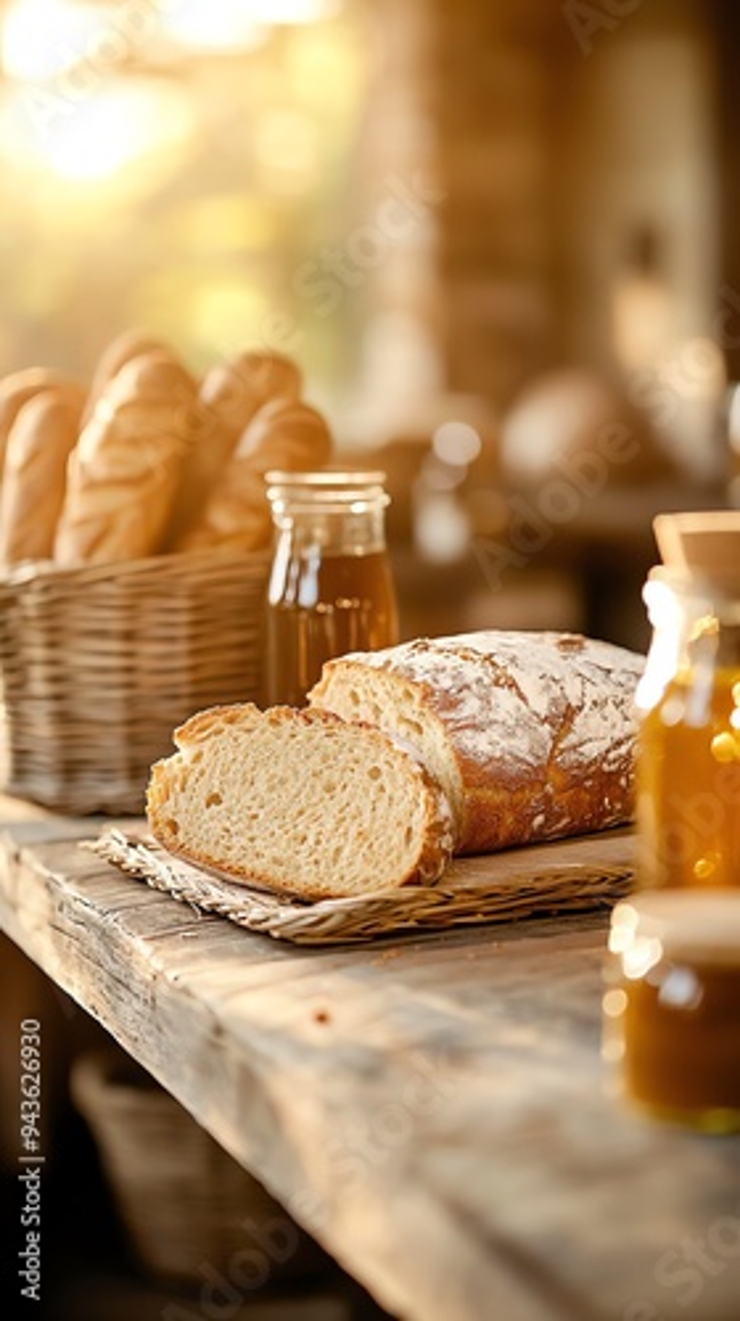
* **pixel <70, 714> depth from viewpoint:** 2022 mm
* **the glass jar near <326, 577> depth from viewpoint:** 1959 mm
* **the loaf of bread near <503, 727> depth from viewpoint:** 1778 mm
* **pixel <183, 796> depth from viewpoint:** 1747 mm
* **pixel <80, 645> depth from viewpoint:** 2002 mm
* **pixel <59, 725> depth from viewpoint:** 2025 mm
